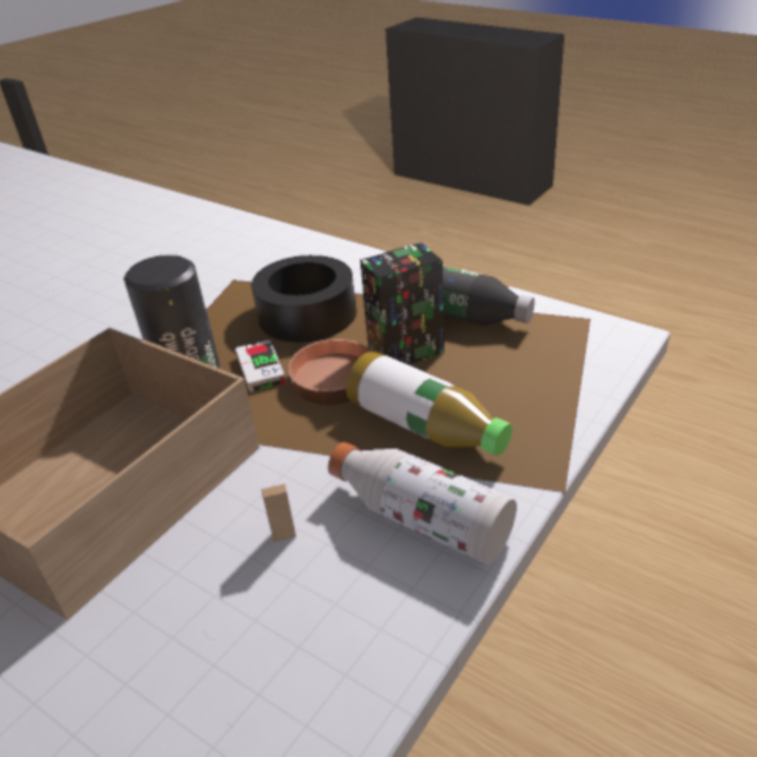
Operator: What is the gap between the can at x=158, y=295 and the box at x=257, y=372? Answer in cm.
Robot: 1.9 cm.
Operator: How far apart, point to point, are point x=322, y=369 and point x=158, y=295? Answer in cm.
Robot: 17.4 cm.
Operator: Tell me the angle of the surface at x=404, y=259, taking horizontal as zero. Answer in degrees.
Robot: 0 deg.
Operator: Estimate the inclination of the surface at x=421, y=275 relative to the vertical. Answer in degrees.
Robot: 1 deg.
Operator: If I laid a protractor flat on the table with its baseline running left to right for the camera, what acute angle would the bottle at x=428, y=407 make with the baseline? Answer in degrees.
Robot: 40 deg.
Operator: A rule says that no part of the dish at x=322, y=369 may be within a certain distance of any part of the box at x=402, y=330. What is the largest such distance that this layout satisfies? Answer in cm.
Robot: 0.7 cm.
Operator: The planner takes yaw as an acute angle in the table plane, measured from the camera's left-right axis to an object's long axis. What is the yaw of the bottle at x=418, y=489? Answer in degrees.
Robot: 35 deg.
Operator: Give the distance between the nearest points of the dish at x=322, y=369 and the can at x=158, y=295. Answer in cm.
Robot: 7.9 cm.
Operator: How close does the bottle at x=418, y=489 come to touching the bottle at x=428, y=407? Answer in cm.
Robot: 4.2 cm.
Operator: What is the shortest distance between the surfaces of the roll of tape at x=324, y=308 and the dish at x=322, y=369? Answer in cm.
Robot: 3.2 cm.
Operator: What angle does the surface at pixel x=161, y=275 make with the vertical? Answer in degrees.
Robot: 89 deg.
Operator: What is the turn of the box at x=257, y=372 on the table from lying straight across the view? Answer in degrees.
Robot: 71 deg.
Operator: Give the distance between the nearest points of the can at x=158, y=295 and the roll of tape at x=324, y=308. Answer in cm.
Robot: 6.4 cm.
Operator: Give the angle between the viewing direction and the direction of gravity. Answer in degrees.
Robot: 53 deg.
